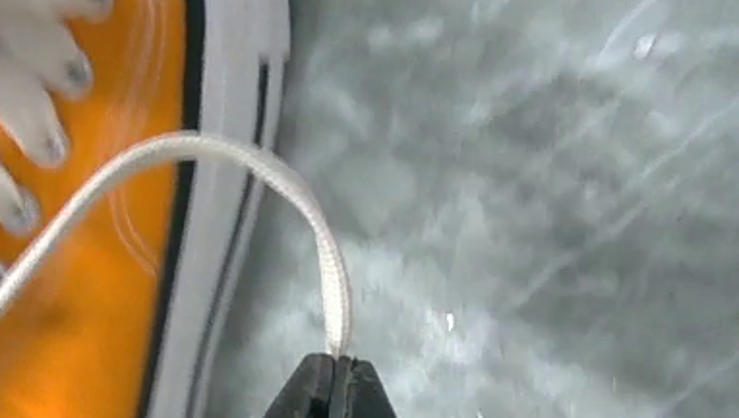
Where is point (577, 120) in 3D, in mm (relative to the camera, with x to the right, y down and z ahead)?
(41, -17, 167)

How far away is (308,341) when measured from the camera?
0.204 meters

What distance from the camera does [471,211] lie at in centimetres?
17.9

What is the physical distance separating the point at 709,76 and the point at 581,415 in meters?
0.071

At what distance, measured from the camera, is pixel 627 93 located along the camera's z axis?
0.530 feet

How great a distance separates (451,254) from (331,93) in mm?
46

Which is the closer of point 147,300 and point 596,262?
point 596,262

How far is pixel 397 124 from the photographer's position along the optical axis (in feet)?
0.611

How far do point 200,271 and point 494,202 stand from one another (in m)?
0.069

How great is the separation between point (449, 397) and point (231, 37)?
9.1 cm

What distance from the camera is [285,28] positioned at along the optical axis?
0.191 metres

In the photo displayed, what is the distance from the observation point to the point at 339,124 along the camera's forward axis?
194mm

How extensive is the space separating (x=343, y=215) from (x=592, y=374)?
0.066 metres

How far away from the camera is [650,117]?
0.524 ft

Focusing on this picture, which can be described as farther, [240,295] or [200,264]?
[240,295]

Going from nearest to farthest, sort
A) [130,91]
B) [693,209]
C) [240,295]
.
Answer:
[693,209], [130,91], [240,295]

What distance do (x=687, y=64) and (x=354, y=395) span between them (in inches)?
3.45

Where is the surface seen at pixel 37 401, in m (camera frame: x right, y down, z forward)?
(-0.077, 0.045, 0.191)

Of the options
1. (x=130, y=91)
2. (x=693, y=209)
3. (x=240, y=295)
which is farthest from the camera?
(x=240, y=295)

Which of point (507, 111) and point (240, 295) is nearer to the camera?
point (507, 111)

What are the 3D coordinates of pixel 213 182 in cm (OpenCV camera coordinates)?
(-3.4, -0.6, 18.7)

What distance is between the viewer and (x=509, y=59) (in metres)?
0.173

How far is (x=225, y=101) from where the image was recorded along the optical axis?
0.181 metres
